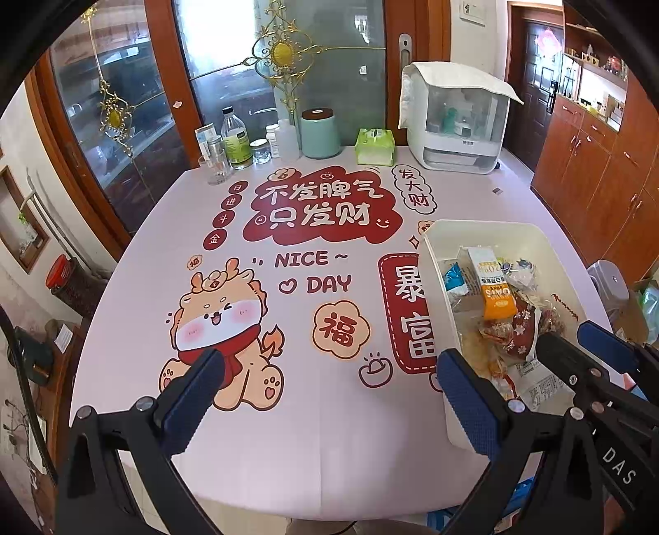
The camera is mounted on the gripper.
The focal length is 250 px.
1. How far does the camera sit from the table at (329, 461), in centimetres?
24
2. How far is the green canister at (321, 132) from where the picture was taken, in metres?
0.60
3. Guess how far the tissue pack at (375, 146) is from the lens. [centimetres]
58
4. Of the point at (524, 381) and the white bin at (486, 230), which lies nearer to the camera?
point at (524, 381)
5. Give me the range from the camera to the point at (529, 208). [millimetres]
488
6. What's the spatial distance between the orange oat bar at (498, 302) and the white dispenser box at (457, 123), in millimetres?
487
